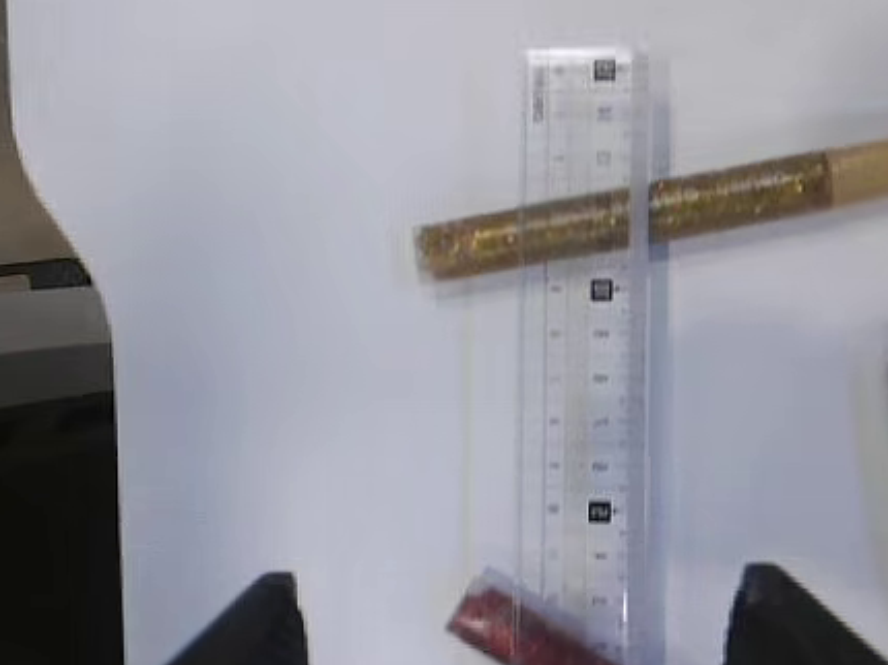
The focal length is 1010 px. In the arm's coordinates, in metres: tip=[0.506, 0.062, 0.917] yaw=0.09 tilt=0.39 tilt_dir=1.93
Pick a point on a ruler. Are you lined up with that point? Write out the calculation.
Ruler: pixel (585, 391)
Going straight down, the gripper lands at: (558, 463)
Gap right in the image ≈ 0.007 m
Gap up in the image ≈ 0.017 m
Image right, in the arm's axes = (cos(yaw), sin(yaw)) = (cos(0.09), sin(0.09)) = (0.996, 0.090)
Image up, in the arm's axes = (-sin(yaw), cos(yaw)) = (-0.090, 0.996)
Move = gap right × image right + gap up × image up = 0.007 × (0.996, 0.090) + 0.017 × (-0.090, 0.996) = (0.005, 0.018) m
Goal = tip + move = (0.506, 0.062) + (0.005, 0.018) = (0.511, 0.080) m
Distance to move = √(0.005² + 0.018²) = 0.019 m
Lined up (within 0.02 m)? 0.019 < 0.02, so yes
